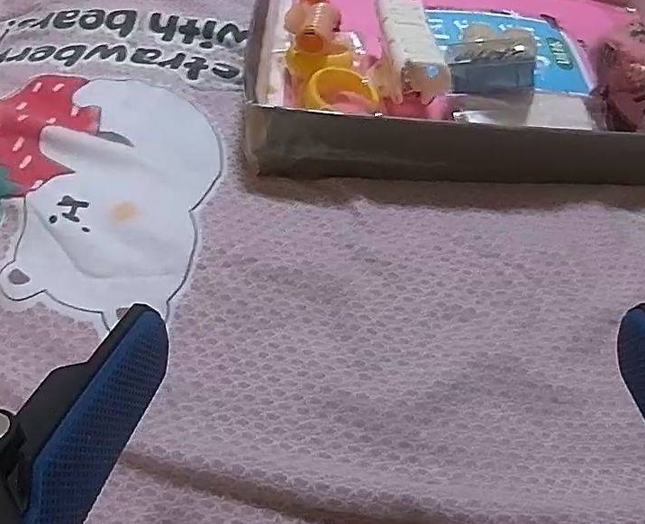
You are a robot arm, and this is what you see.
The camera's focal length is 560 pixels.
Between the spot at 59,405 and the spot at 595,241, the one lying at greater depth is the spot at 595,241.
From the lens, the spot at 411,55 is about 24.5 cm away.
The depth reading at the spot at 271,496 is 15.8 cm.
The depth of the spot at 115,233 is 21.0 cm.
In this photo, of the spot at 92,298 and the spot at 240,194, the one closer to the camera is the spot at 92,298.
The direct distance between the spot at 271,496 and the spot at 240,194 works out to 12.9 cm.
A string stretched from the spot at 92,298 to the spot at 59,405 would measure 12.0 cm.
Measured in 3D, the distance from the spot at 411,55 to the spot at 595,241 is 12.3 cm.
